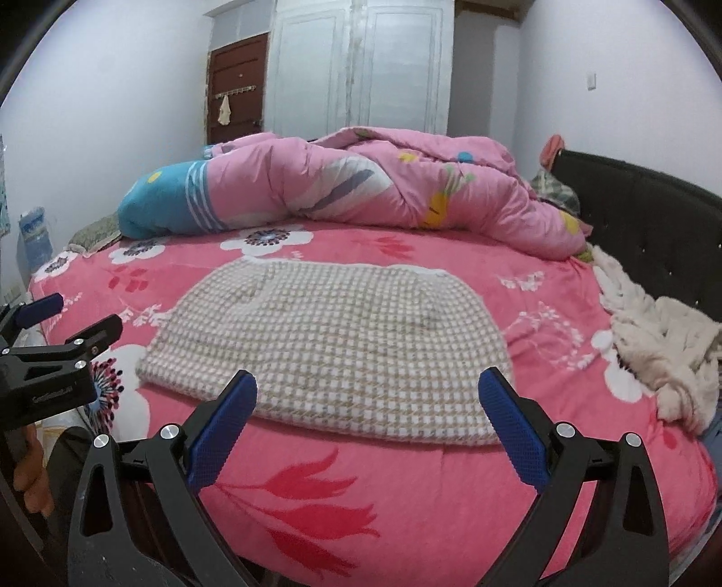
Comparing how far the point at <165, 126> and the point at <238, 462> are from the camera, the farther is the point at <165, 126>.
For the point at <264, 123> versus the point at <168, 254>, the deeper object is the point at <264, 123>.
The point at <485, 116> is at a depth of 219 centimeters.
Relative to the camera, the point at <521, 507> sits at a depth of 17 centimeters.
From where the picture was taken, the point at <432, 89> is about 170 centimeters away.
